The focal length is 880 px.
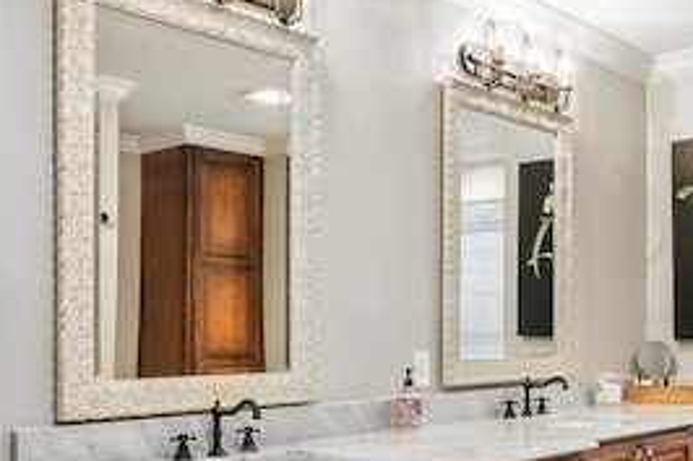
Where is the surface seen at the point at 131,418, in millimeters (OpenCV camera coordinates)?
(-553, 491, 2309)

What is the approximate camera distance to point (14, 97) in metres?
2.22

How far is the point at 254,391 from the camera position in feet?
8.43

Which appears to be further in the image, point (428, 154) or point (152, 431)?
point (428, 154)

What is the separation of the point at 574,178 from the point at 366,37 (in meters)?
1.31

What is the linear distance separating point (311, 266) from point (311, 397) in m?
0.40

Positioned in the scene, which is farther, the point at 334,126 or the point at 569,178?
the point at 569,178

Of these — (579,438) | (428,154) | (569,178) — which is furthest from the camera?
(569,178)

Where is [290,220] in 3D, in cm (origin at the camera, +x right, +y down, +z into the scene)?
(-16, -2, 273)

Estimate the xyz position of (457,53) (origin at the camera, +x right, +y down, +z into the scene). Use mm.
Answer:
(424, -654, 3371)

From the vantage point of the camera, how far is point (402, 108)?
315 cm

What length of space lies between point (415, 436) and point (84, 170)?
127 centimetres

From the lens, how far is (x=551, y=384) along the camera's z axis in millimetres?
3619

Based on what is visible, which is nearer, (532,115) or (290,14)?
(290,14)

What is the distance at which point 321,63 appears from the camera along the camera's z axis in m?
2.89

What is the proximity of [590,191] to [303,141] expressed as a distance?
1.71m

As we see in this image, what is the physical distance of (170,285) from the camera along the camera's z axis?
8.03ft

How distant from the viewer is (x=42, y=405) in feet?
7.15

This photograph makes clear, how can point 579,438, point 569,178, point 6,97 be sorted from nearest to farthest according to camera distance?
point 6,97, point 579,438, point 569,178

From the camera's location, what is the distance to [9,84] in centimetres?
222

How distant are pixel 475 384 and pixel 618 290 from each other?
3.81 ft

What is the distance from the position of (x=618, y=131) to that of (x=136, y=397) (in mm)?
2752

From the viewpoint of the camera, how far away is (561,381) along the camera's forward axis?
3655mm
